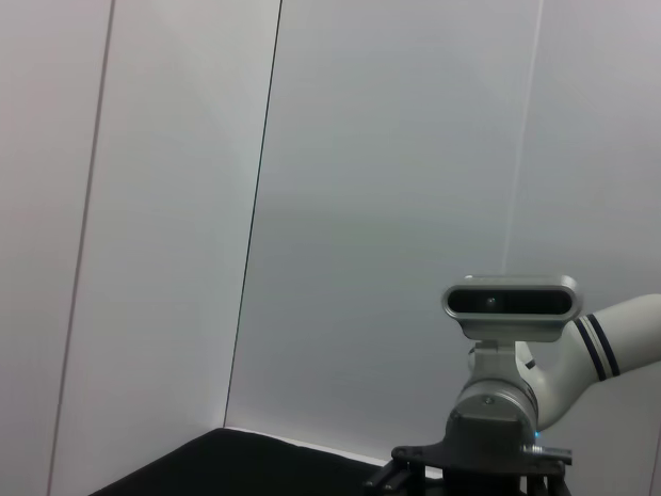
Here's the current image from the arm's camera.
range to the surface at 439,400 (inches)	35.6
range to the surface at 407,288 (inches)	36.1
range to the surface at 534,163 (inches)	35.0
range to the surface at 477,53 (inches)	36.0
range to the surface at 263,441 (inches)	36.5
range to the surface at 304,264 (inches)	37.4
